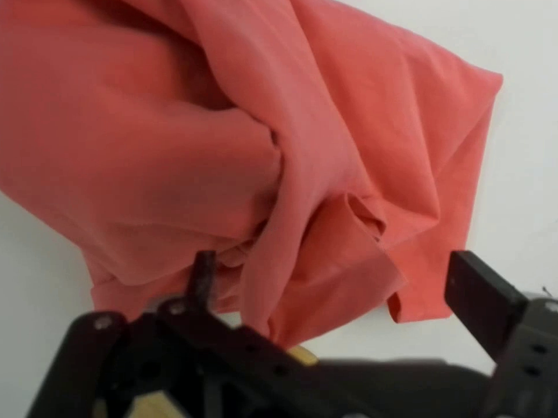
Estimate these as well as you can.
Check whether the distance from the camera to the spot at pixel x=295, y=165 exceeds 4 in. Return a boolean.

true

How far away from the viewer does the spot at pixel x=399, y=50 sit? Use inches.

I'd say 8 in.

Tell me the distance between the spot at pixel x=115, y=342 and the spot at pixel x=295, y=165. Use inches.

~3 in

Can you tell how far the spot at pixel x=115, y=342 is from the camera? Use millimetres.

Looks like 98 mm.

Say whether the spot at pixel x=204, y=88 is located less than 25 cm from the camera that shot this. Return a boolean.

true

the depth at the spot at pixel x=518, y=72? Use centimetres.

Around 27 cm.

